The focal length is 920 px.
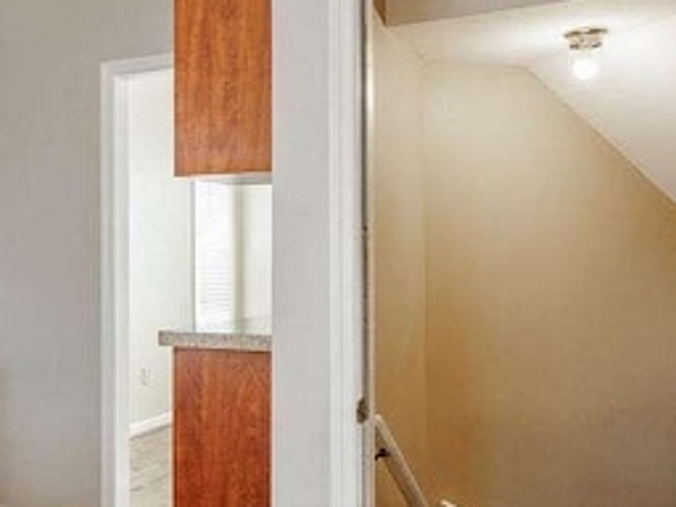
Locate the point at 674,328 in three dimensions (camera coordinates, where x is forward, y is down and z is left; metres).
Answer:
(3.74, 0.28, -1.23)

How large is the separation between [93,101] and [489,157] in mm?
1623

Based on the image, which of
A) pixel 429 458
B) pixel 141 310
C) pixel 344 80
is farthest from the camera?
pixel 141 310

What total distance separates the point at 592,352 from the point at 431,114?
1.11 metres

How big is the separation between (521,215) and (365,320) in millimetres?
1755

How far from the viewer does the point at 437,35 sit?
301 centimetres

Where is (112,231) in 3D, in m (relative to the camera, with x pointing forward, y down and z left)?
(3.78, -0.10, 0.96)

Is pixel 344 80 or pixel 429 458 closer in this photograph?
pixel 344 80

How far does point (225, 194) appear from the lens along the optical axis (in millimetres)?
7078

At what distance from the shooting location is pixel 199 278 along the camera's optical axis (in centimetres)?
658

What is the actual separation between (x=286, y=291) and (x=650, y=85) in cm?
162

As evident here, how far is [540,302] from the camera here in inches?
146

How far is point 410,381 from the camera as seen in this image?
337cm

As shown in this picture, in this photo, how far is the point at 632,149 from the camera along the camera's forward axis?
3591 mm

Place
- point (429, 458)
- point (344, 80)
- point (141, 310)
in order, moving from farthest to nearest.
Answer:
1. point (141, 310)
2. point (429, 458)
3. point (344, 80)

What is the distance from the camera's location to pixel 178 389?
2294 mm

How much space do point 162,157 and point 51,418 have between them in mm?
2636

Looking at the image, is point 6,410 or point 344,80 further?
point 6,410

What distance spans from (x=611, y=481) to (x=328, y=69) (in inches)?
94.4

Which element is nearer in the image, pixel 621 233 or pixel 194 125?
pixel 194 125

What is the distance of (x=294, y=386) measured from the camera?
2.08 m

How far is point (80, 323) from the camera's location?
3.83 meters

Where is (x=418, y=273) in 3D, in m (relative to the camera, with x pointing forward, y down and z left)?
(3.50, 0.07, -0.28)
